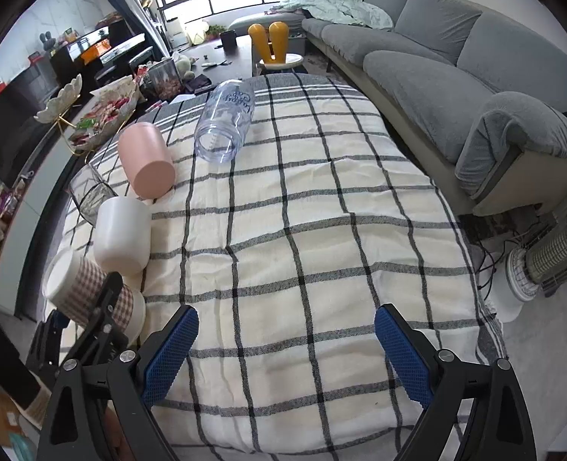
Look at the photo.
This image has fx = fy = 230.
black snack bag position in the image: No black snack bag visible.
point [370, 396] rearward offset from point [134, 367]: 0.080 metres.
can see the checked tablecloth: Yes.
